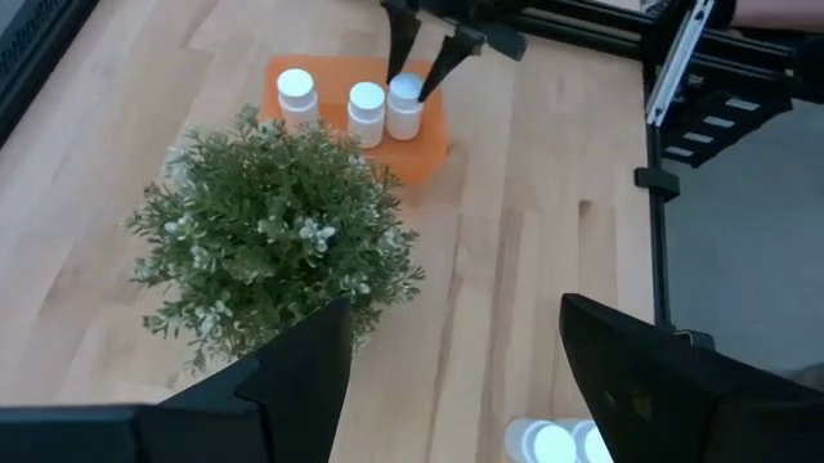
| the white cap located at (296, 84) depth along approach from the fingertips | 35 centimeters |
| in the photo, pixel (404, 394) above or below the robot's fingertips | below |
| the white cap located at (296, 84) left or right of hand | left |
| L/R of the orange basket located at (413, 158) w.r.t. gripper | left |
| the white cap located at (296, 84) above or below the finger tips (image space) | above |
